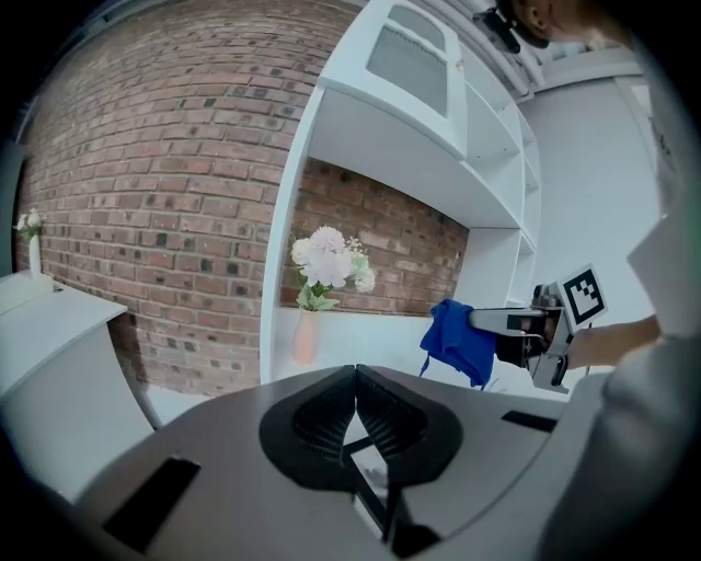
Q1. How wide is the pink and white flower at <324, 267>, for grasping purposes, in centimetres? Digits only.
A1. 6.6

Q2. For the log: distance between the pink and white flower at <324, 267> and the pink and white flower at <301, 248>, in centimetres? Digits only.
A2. 5.4

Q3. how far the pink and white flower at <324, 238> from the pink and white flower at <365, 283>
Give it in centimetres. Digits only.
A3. 10.3

